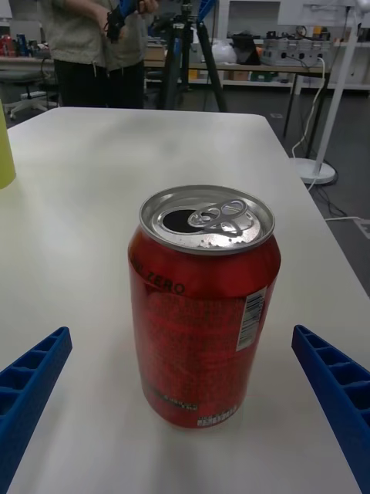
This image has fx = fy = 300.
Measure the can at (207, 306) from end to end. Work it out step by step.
True span ≈ 12.9 cm
Opposite edges: (199, 185), (215, 424)
Span in pixels = sqrt((215 - 199)^2 + (424 - 185)^2) = 240 px
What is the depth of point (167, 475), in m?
0.15
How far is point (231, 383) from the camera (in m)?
0.15
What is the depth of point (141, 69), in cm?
145.1
